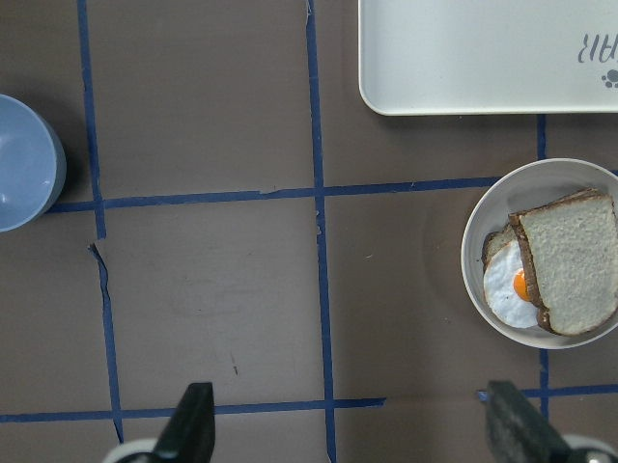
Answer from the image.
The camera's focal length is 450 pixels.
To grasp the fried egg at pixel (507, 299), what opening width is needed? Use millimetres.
40 millimeters
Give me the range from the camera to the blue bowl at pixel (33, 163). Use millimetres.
481 millimeters
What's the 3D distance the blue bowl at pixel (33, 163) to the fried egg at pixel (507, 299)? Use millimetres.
526 millimeters
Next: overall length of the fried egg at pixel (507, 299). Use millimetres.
83 millimeters
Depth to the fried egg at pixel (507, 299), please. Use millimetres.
471 millimeters
